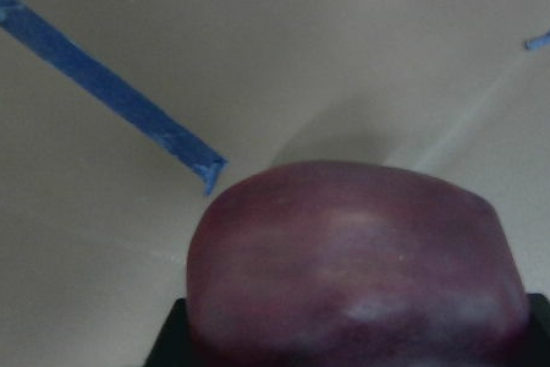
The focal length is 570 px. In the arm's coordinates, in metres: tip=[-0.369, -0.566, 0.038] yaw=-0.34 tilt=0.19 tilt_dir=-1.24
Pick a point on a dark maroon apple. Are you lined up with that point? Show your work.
Dark maroon apple: at (348, 281)
Where the gripper would land: (356, 312)
Offset right in the image ~ -0.006 m
Offset up in the image ~ 0.024 m
Image right, in the arm's axes = (cos(yaw), sin(yaw)) = (cos(-0.34), sin(-0.34)) = (0.943, -0.333)
Image up, in the arm's axes = (-sin(yaw), cos(yaw)) = (0.333, 0.943)
Move = offset right * image right + offset up * image up = -0.006 * (0.943, -0.333) + 0.024 * (0.333, 0.943) = (0.002, 0.025) m
Target = tip + move = (-0.369, -0.566) + (0.002, 0.025) = (-0.367, -0.541) m
Length of the move = sqrt(0.002**2 + 0.025**2) = 0.025 m
Lined up (within 0.02 m)? 0.025 >= 0.02, so no
